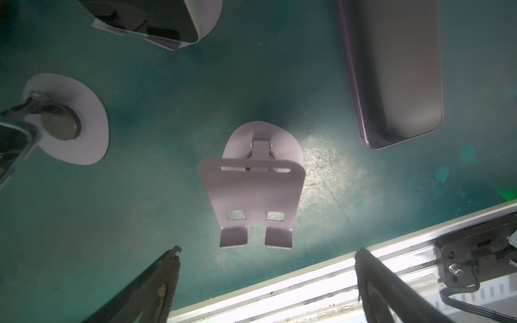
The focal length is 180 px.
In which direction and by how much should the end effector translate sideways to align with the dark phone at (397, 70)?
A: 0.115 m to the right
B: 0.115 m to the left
A: 0.115 m to the right
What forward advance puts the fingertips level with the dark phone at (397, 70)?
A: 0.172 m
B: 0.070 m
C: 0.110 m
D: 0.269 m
C: 0.110 m
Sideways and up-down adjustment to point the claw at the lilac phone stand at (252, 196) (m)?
0.008 m to the left / 0.017 m up
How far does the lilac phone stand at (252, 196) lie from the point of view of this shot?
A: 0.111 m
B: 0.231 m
A: 0.111 m
